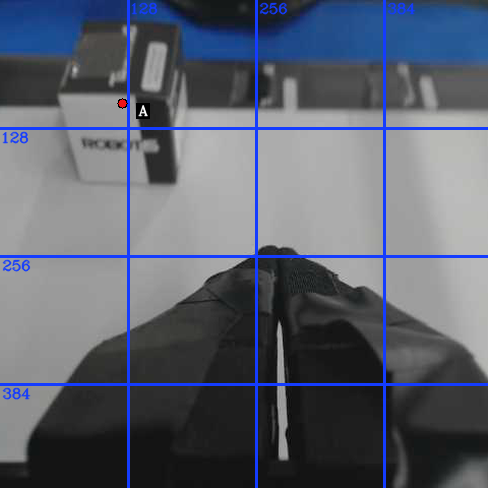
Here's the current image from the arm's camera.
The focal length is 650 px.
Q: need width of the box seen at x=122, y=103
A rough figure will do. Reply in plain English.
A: Just about 5 centimetres.
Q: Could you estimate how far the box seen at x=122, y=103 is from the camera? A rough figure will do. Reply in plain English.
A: Its depth is about 28 centimetres.
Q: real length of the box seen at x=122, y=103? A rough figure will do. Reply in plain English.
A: Probably 8 centimetres.
